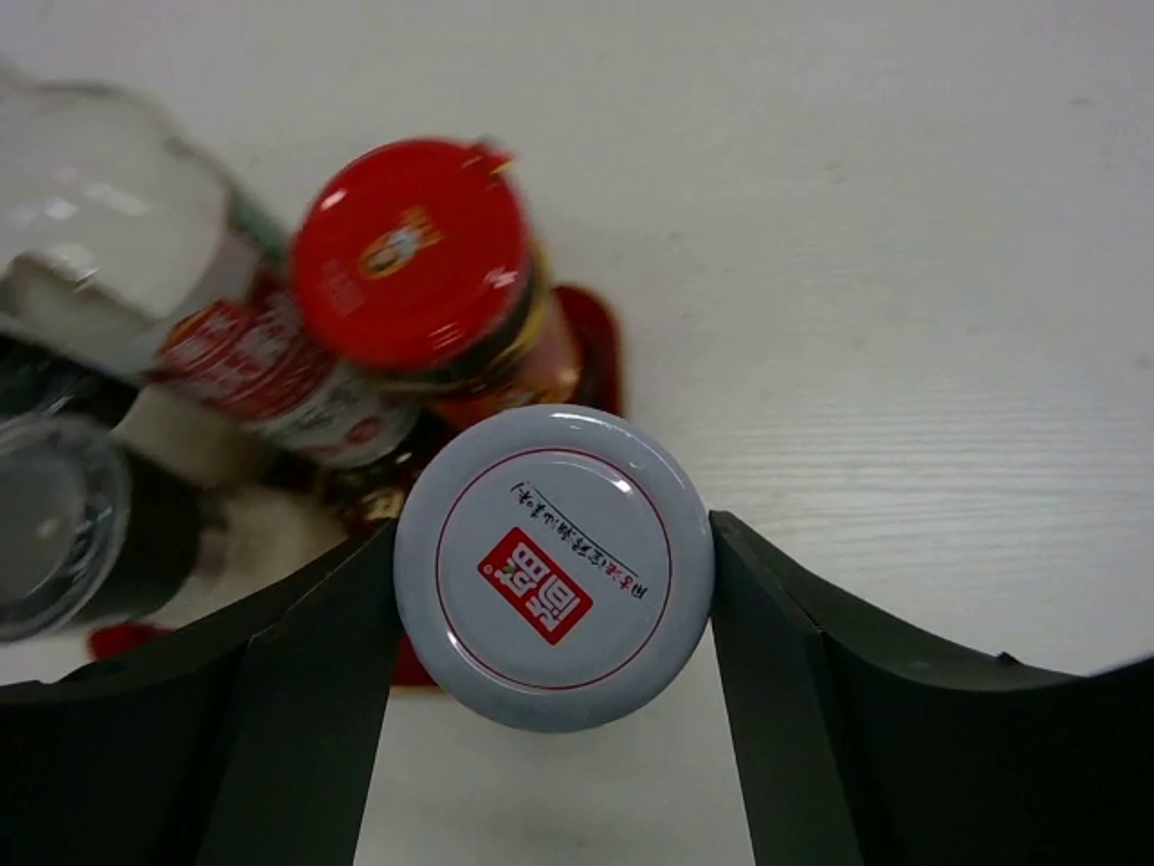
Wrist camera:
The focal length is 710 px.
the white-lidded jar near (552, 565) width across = 5.6 cm
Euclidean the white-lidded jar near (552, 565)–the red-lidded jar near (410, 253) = 10.1 cm
